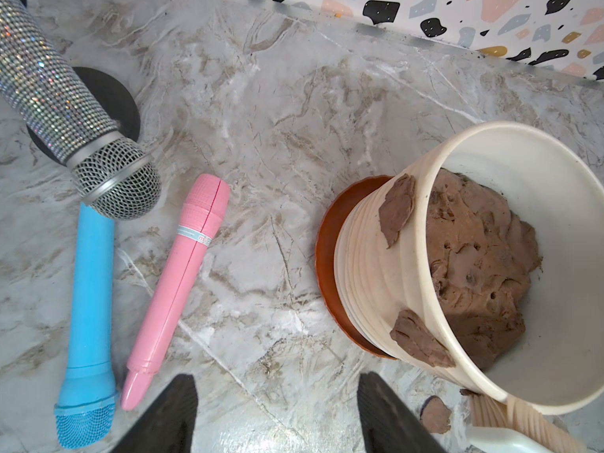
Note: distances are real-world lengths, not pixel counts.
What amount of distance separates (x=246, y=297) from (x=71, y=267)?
190 mm

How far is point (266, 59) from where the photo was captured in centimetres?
37.7

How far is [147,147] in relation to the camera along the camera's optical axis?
30.8 cm

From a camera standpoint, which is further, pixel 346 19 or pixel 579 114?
pixel 579 114

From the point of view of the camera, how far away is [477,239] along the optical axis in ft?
0.894

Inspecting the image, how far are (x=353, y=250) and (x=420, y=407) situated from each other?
228mm

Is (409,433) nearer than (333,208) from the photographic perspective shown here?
Yes

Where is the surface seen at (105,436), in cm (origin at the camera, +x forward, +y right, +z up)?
(22.0, -18.0, -18.0)

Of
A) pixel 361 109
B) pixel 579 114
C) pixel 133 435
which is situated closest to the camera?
pixel 133 435

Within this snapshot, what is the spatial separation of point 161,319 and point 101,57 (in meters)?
0.307

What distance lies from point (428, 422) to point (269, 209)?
323mm

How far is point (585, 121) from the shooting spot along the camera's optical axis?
54.2cm

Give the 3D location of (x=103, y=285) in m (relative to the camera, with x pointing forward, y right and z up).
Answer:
(0.244, -0.197, -0.055)

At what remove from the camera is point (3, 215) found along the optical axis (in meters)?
0.252

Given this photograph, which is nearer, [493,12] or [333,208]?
[333,208]

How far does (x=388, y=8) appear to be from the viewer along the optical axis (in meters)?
0.438

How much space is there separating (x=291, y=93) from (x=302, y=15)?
0.132 m

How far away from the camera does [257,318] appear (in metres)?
0.307

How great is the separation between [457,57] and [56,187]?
61.6cm

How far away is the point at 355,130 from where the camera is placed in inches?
15.60

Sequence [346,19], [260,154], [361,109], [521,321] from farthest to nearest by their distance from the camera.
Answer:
[346,19] → [361,109] → [260,154] → [521,321]

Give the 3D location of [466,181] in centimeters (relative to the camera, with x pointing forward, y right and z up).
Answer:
(28.8, 16.6, 4.2)

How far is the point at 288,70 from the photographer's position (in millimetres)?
384
